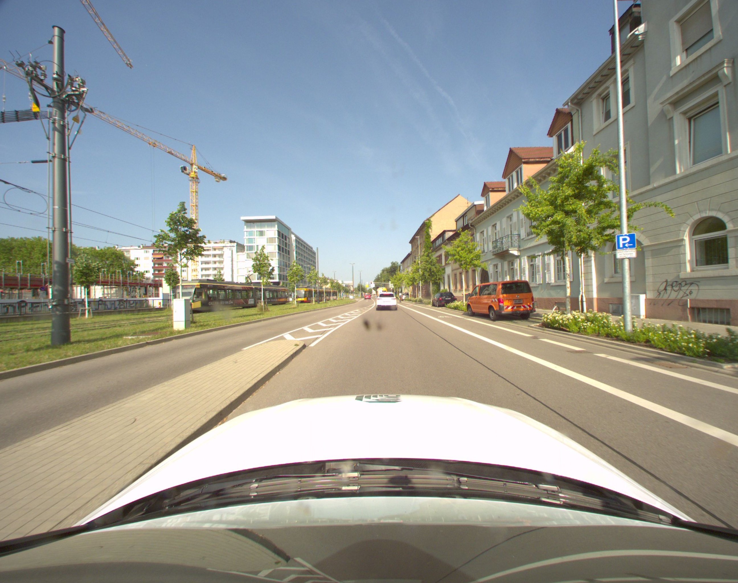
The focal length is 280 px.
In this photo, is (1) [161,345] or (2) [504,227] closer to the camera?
(1) [161,345]

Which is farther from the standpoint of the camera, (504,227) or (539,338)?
(504,227)

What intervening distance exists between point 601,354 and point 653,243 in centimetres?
750

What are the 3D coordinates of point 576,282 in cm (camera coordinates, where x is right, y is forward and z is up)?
(1093, 1491, 41)

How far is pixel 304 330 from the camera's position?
11801 mm

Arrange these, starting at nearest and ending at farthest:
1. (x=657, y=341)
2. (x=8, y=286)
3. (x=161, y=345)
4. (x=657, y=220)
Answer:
1. (x=657, y=341)
2. (x=161, y=345)
3. (x=657, y=220)
4. (x=8, y=286)

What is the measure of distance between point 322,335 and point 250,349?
3058mm

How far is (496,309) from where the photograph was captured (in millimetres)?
13392

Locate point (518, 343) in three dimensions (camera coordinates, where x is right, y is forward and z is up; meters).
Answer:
(4.36, 8.32, -1.58)

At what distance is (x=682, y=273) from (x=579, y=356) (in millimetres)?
7279

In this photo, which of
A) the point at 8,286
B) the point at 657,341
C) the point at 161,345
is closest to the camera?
the point at 657,341

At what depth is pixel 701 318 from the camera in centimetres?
938

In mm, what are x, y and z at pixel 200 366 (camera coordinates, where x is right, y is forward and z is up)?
(-3771, 5997, -1636)

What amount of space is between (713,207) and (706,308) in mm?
3236

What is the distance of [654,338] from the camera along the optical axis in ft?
22.6

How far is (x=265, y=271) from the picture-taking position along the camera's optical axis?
2316cm

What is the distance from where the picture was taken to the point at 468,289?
106 feet

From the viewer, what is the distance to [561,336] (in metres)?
9.30

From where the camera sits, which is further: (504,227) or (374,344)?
(504,227)

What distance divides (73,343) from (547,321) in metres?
16.3

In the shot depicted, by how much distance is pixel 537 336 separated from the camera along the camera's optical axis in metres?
9.68

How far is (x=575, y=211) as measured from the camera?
30.7 feet

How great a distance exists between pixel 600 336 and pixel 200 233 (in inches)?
658
